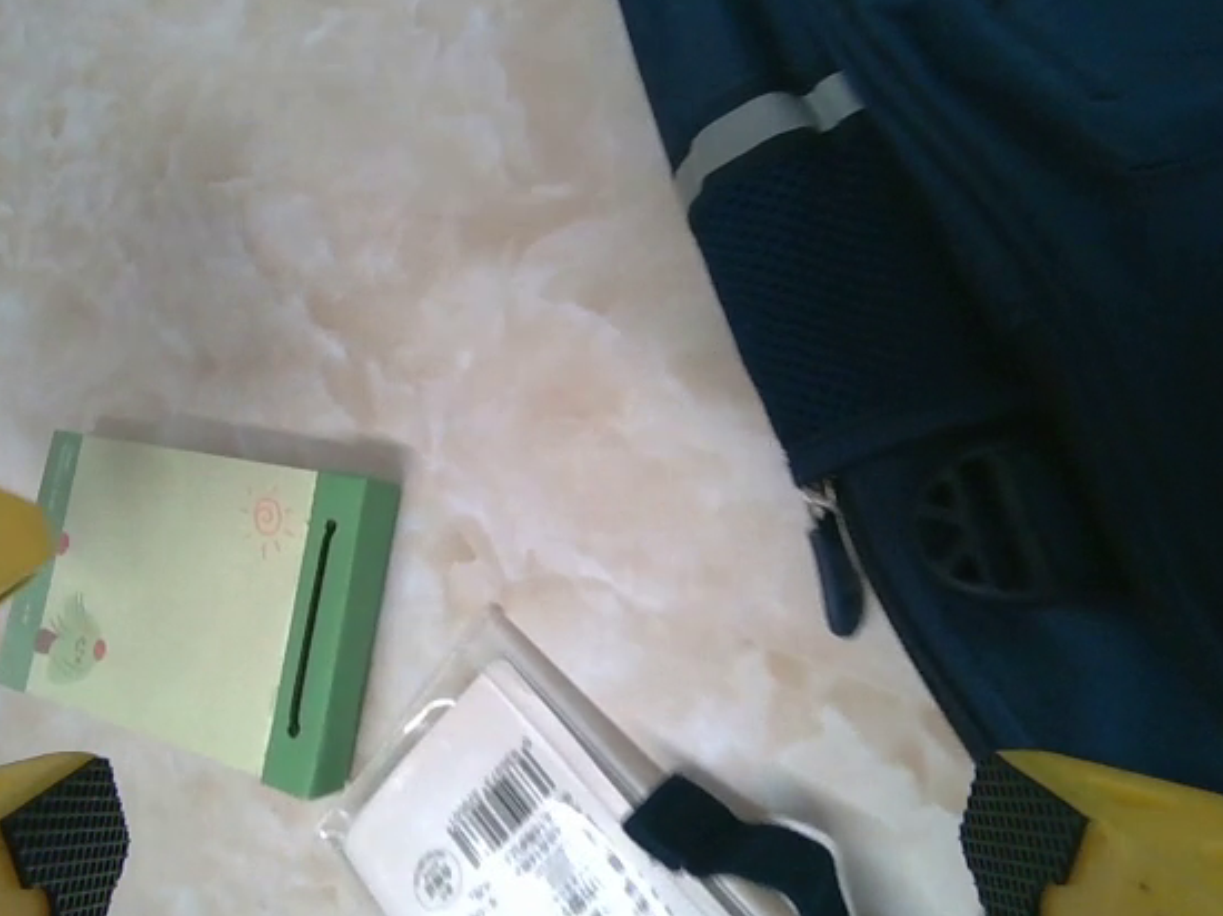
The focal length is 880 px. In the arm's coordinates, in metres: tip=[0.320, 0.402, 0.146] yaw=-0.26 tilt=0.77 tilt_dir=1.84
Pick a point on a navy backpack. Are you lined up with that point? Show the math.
Navy backpack: at (1030, 259)
Where the gripper would land if lowered vertically: (779, 708)
Error right in the image: about 0.058 m
Error up in the image: about 0.083 m
Image right, in the arm's axes = (cos(yaw), sin(yaw)) = (cos(-0.26), sin(-0.26)) = (0.966, -0.257)
Image up, in the arm's axes = (-sin(yaw), cos(yaw)) = (0.257, 0.966)
Move = error right * image right + error up * image up = 0.058 * (0.966, -0.257) + 0.083 * (0.257, 0.966) = (0.077, 0.065) m
Goal = tip + move = (0.320, 0.402) + (0.077, 0.065) = (0.397, 0.467) m
Distance to move = sqrt(0.077^2 + 0.065^2) = 0.101 m
Lined up (within 0.02 m)? 0.101 >= 0.02, so no
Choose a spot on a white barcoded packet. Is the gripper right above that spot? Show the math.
White barcoded packet: at (499, 825)
Where the gripper would land if lowered vertically: (779, 708)
Error right in the image: about -0.076 m
Error up in the image: about -0.033 m
Image right, in the arm's axes = (cos(yaw), sin(yaw)) = (cos(-0.26), sin(-0.26)) = (0.966, -0.257)
Image up, in the arm's axes = (-sin(yaw), cos(yaw)) = (0.257, 0.966)
Move = error right * image right + error up * image up = -0.076 * (0.966, -0.257) + (-0.033) * (0.257, 0.966) = (-0.082, -0.012) m
Goal = tip + move = (0.320, 0.402) + (-0.082, -0.012) = (0.238, 0.390) m
Distance to move = sqrt((-0.082)^2 + (-0.012)^2) = 0.083 m
Lined up (within 0.02 m)? 0.083 >= 0.02, so no
